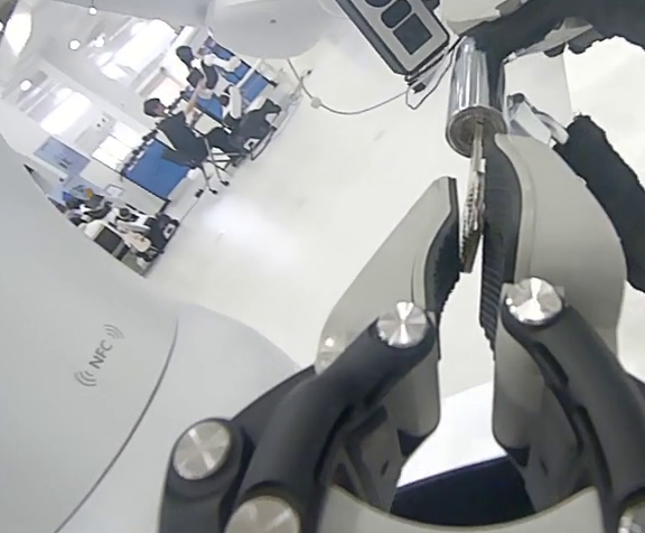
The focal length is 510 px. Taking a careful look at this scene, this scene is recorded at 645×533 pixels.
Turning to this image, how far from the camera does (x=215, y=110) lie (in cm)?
486.2

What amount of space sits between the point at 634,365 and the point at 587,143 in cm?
24.1

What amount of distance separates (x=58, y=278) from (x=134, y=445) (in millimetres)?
111

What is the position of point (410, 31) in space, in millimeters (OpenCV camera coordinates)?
(51, -144, 288)

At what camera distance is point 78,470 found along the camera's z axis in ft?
1.190

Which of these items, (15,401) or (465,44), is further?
(15,401)

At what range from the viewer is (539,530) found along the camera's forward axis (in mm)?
60

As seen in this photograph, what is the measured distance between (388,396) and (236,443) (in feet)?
0.069

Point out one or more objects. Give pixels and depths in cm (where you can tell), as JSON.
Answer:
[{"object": "key", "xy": [471, 190]}, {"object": "lock", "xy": [467, 90], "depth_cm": 14.1}]

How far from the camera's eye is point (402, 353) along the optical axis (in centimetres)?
8.2

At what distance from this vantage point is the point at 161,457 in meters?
0.380

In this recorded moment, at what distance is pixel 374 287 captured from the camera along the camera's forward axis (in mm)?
96

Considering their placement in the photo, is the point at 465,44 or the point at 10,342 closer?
the point at 465,44

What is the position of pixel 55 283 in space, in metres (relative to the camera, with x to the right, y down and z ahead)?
(-0.150, 0.003, 0.374)

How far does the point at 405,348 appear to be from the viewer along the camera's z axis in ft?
0.268

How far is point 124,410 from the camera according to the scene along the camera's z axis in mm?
379

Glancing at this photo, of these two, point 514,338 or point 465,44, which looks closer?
point 514,338

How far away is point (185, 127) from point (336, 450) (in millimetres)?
5167
